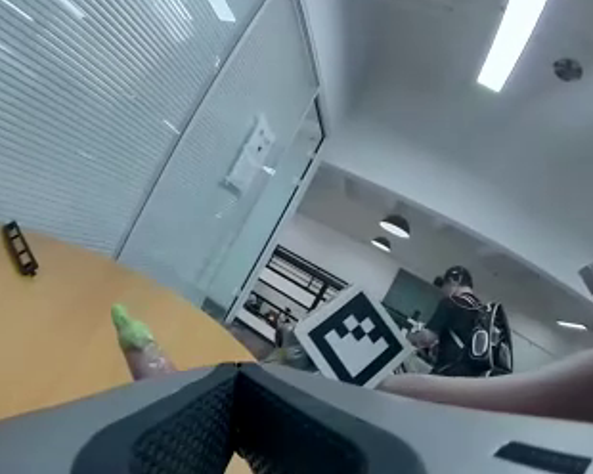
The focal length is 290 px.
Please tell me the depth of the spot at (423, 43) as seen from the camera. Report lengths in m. 2.40
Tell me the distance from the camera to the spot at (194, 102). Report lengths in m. 1.14
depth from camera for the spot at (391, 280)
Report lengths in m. 5.21
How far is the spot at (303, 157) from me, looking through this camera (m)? 3.00
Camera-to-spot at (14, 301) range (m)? 0.39
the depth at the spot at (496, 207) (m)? 3.29
